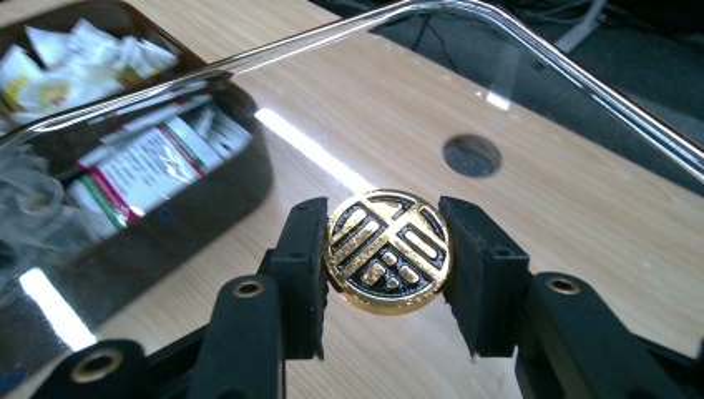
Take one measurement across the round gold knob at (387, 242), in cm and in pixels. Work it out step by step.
True size: about 3.2 cm
Edges: (387, 190), (387, 313)
Apparent size = 313 - 190 = 123 px
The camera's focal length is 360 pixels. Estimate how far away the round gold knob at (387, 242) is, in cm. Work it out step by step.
Distance = focal length * true size / apparent size = 360 * 3.2 / 123 = 9.4 cm
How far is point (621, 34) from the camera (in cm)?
160.7
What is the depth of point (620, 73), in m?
1.452
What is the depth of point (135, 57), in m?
0.298
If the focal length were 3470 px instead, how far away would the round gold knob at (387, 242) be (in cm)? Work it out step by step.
Distance = focal length * true size / apparent size = 3470 * 3.2 / 123 = 90.3 cm
